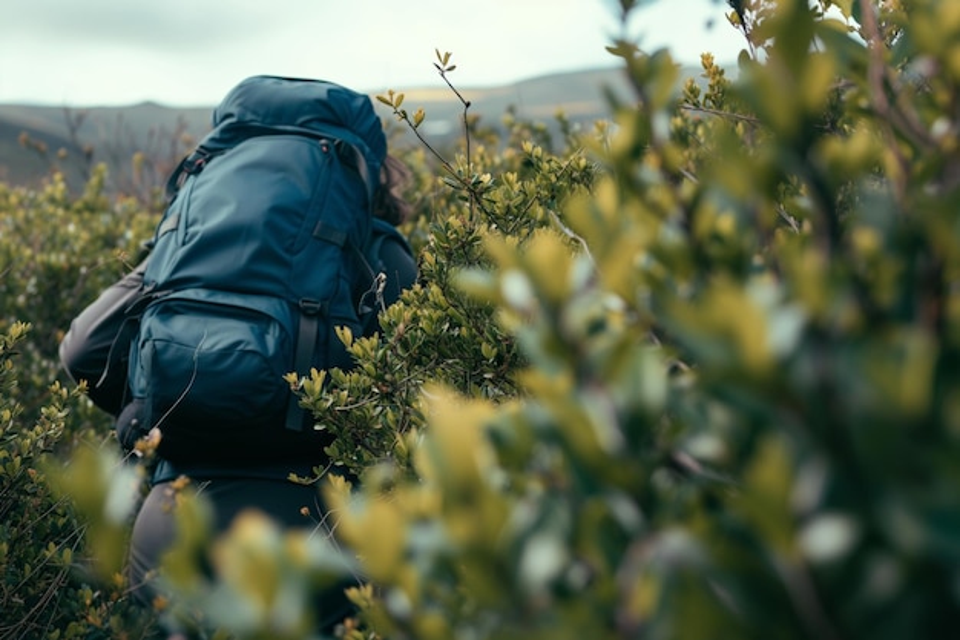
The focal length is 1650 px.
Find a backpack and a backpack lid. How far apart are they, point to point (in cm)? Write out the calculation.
Backpack: pixel (256, 269), depth ≈ 269.3 cm
Backpack lid: pixel (299, 114), depth ≈ 292.3 cm
Gap across the image ≈ 28.5 cm
Depth gap = 292.3 − 269.3 = 23.0 cm
Total distance = √(gap across the image² + depth gap²) = √(28.5² + 23.0²) = 36.6 cm
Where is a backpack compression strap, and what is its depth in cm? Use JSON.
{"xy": [304, 355], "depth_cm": 264.8}
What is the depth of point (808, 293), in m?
1.436
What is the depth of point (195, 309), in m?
2.680
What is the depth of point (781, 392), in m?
1.418
